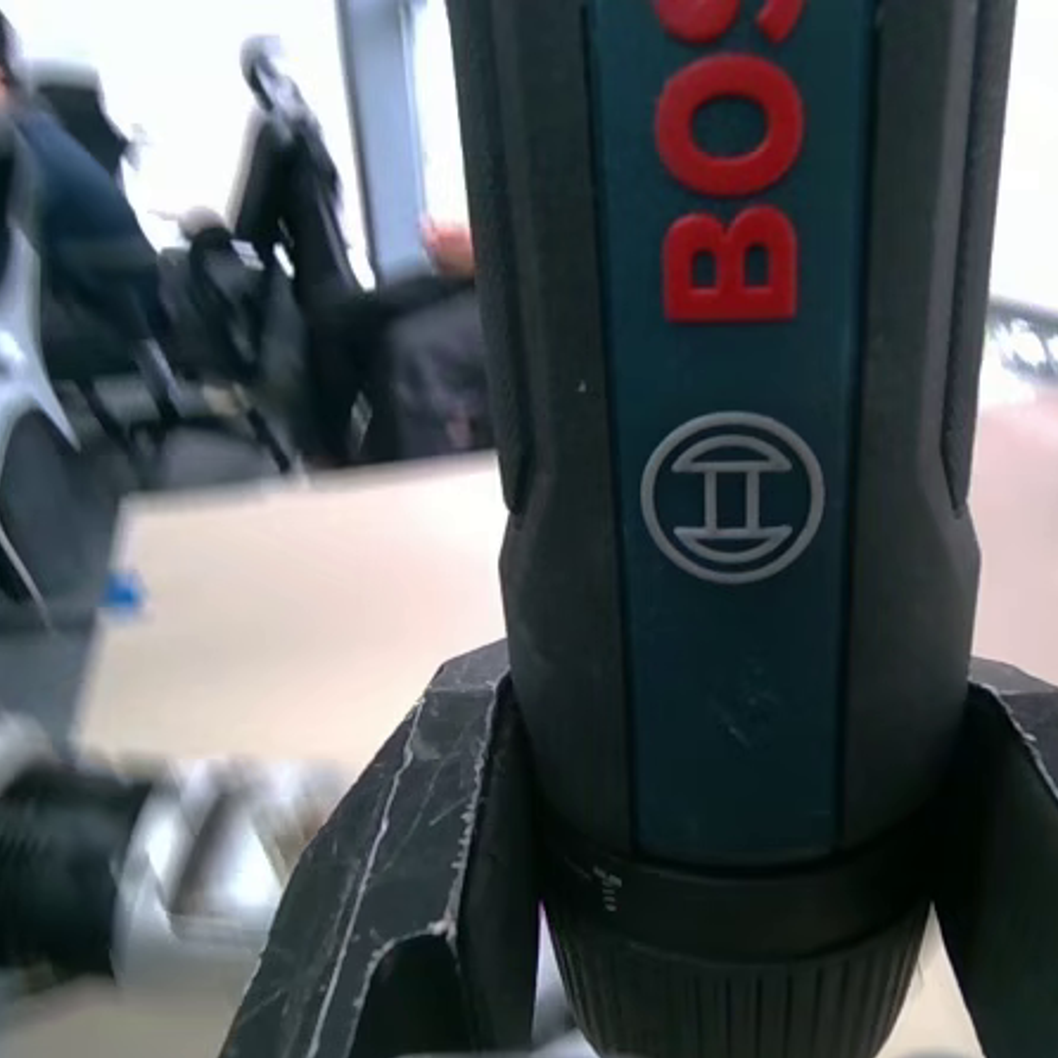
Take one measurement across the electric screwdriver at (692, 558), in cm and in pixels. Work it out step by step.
True size ≈ 3.4 cm
Edges: (504, 558), (978, 558)
Apparent size = 978 − 504 = 474 px
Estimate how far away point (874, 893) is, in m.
0.075
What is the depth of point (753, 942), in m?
0.074
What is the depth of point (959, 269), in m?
0.060
